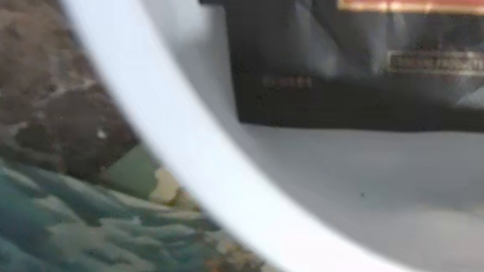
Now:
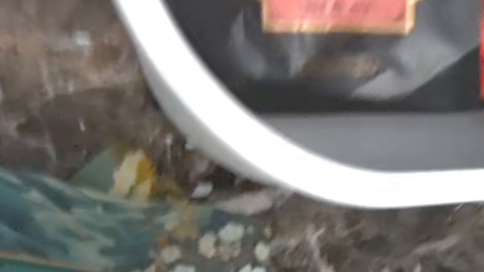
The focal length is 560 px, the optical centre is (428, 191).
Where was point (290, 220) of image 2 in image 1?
hidden
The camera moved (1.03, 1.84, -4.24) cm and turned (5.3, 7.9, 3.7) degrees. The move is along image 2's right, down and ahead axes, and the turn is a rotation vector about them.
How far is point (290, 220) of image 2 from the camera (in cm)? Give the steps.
Same point in image 1: hidden, so can't triangulate
Depth ~ 16.2 cm
